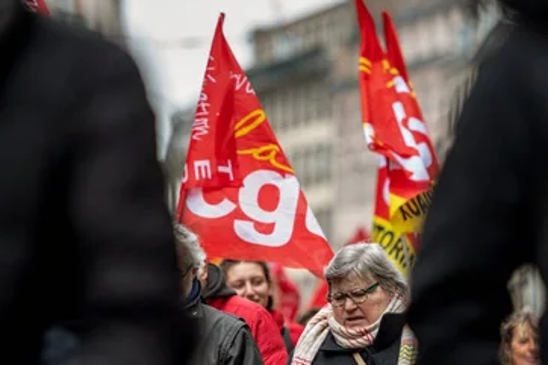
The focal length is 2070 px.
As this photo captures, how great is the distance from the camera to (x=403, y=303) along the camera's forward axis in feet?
26.3

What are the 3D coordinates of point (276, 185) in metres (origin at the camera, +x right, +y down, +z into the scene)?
(0.01, 0.02, 10.90)

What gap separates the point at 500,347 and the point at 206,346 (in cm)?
527

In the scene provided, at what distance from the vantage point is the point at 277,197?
1083cm

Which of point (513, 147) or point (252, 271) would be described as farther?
point (252, 271)

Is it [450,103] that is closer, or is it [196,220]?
[450,103]

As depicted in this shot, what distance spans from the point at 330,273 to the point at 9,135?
5437mm

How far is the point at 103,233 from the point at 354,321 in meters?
5.34

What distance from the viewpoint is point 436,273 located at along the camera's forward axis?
10.1ft

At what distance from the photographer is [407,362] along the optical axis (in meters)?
7.75

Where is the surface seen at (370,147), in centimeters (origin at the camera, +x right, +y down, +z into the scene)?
(52, -19, 1130)

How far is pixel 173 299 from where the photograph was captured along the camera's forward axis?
279 cm

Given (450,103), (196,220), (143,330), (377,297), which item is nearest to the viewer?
(143,330)

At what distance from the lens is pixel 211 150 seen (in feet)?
35.7

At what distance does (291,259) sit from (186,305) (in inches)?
97.8

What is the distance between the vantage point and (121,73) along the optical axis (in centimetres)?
286

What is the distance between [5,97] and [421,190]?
8.24m

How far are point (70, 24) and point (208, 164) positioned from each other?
7.88m

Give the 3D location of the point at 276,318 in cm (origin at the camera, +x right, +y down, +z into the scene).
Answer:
(1, 79, 1195)

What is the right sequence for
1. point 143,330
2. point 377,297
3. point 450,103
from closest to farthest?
point 143,330 → point 450,103 → point 377,297

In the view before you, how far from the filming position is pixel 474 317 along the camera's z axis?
3060 mm

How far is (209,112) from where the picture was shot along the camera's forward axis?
11.0 meters
